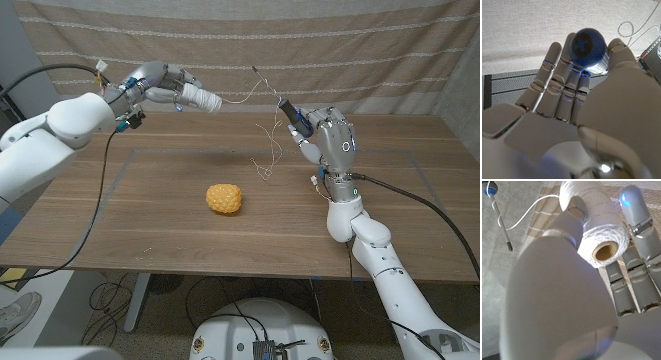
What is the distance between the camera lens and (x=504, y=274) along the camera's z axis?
107.1 centimetres

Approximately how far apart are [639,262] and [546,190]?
38.05 inches

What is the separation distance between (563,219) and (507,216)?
3.206 ft

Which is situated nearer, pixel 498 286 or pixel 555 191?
pixel 555 191

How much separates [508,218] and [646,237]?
1.003 meters

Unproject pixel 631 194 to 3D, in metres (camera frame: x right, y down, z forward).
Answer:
(0.049, -0.056, 0.108)

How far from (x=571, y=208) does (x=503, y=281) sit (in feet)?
3.622

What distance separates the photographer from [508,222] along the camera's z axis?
96.2cm

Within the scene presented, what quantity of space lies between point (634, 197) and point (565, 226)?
0.207 feet

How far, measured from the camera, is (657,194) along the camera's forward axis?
18.09 inches

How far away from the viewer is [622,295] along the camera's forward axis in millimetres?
131

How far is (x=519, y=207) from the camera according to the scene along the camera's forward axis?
96.4 cm

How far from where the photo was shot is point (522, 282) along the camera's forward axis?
5.5cm

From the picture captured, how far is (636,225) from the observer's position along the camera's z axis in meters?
0.108

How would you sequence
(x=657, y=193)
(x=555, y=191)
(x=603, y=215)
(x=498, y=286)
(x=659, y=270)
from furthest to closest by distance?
(x=498, y=286) → (x=555, y=191) → (x=657, y=193) → (x=603, y=215) → (x=659, y=270)

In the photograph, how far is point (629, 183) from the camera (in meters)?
0.539

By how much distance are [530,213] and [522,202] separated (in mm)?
74

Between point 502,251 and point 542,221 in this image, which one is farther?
point 502,251

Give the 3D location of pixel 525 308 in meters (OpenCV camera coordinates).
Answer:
(-0.015, 0.012, 0.048)

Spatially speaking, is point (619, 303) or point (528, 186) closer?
point (619, 303)

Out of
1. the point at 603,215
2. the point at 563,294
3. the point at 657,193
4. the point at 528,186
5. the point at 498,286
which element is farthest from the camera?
the point at 498,286

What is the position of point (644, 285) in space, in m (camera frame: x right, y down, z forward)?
(0.065, 0.012, 0.112)

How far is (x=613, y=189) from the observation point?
0.584m
